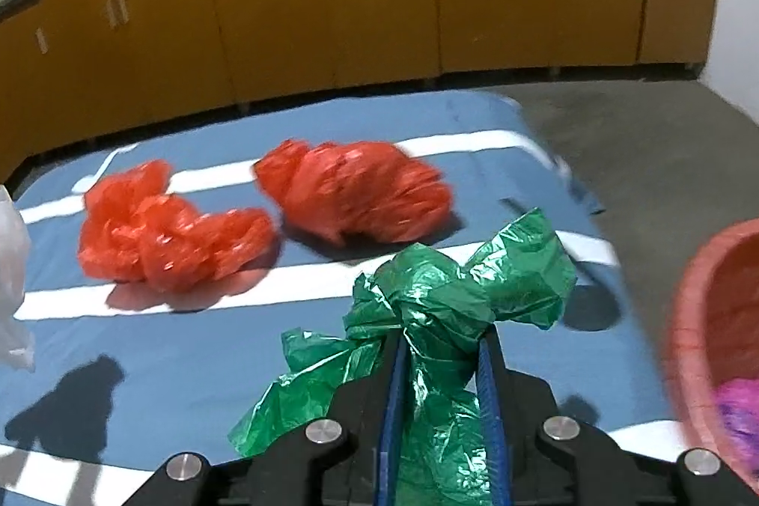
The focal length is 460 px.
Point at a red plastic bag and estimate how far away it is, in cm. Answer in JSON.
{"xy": [333, 190], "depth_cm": 24.3}
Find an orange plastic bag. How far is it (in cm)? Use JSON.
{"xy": [138, 234], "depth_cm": 22.3}
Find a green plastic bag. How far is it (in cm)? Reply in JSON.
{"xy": [520, 275], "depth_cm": 12.1}
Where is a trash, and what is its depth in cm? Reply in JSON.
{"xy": [757, 417], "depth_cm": 22.2}
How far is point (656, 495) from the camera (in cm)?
6.1
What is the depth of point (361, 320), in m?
0.123
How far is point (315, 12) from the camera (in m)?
1.383
